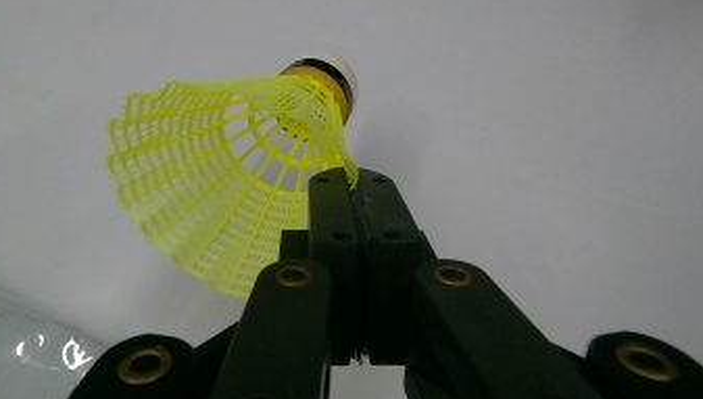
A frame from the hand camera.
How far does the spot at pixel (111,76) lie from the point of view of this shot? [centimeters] 22 cm
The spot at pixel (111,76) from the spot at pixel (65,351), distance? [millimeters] 137 mm
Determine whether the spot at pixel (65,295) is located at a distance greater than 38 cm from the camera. nope
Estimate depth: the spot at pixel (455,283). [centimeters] 7 cm
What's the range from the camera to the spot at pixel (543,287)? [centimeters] 16 cm
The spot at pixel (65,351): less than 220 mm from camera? yep
